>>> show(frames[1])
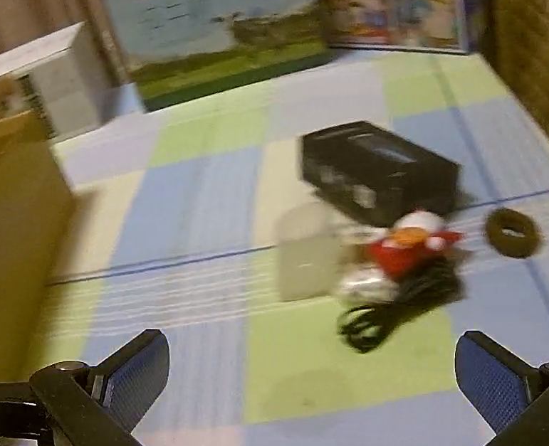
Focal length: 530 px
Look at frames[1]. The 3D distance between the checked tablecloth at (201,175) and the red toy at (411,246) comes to 29.5 cm.
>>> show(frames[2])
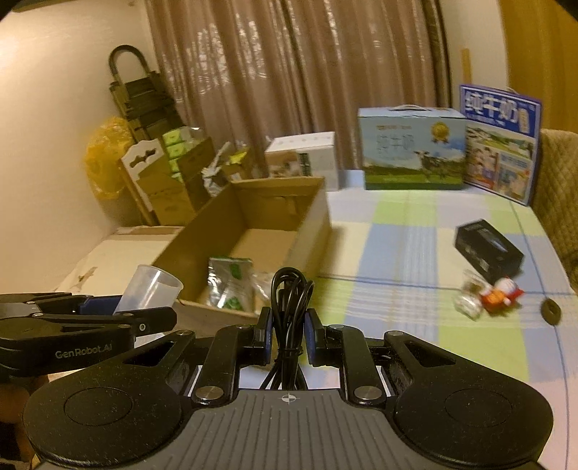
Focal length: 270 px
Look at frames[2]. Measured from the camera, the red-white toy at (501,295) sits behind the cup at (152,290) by 12.0 cm.
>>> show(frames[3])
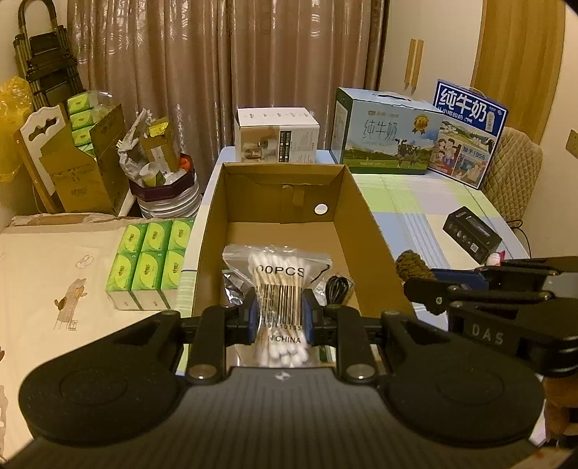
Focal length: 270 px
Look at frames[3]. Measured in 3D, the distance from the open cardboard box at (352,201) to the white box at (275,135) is 25.7 cm.
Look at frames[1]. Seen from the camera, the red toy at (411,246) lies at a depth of 35.9 cm.
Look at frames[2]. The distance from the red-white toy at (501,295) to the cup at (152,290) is 44.0 cm.
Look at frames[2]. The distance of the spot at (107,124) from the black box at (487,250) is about 183.7 cm.
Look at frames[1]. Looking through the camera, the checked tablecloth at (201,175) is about 58.6 cm away.
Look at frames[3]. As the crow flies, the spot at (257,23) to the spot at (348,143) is 107.0 cm.
